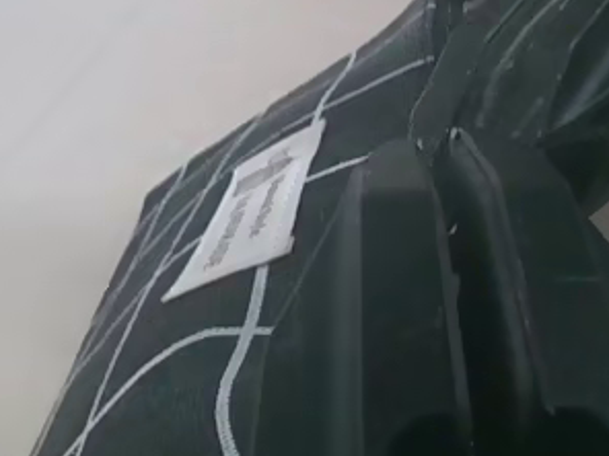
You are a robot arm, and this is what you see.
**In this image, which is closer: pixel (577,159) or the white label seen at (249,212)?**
Pixel (577,159).

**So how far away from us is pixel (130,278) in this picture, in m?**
~0.168 meters.

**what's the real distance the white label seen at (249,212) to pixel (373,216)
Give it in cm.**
~7.9 centimeters.

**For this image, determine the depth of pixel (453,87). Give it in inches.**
~4.4 inches.

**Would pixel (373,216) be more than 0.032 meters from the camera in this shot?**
Yep.

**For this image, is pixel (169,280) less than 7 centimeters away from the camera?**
Nope.

